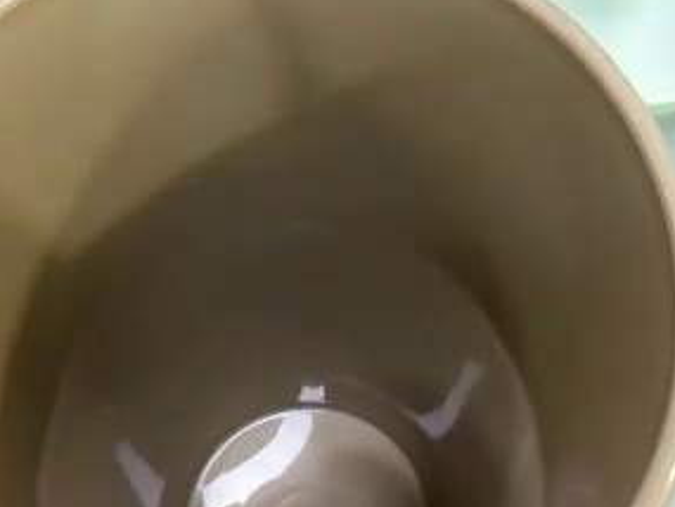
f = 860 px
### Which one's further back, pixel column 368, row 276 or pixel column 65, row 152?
Comparing pixel column 65, row 152 and pixel column 368, row 276, the more distant object is pixel column 368, row 276.

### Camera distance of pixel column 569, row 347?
Measured from the camera, pixel column 569, row 347 is 11.8cm away.

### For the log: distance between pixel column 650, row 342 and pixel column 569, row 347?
The distance separating pixel column 650, row 342 and pixel column 569, row 347 is roughly 2.9cm.

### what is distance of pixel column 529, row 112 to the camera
The camera sees pixel column 529, row 112 at a depth of 10.5cm.

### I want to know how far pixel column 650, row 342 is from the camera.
Pixel column 650, row 342 is at a depth of 8.9cm.

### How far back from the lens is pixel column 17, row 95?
In camera coordinates, pixel column 17, row 95 has a depth of 10.7cm.

